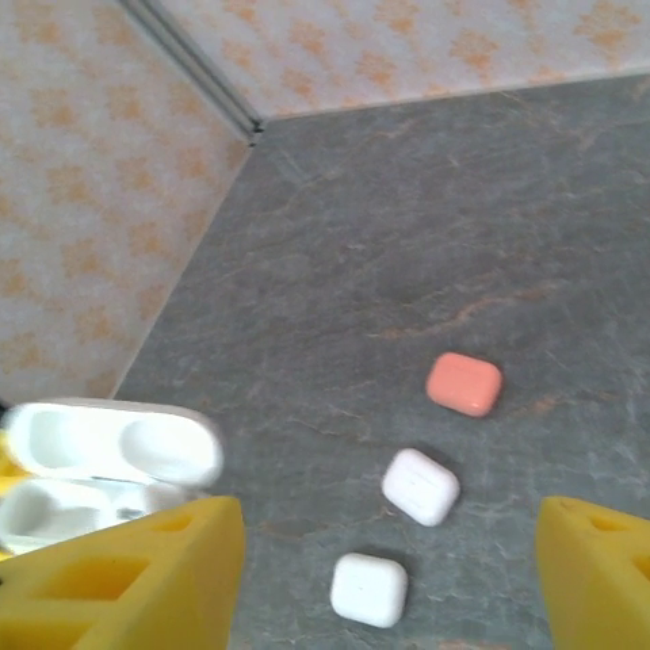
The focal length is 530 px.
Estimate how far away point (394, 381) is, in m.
0.479
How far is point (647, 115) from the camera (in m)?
0.478
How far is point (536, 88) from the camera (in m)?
0.565
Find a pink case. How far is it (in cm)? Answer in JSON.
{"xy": [463, 383], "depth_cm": 42.1}
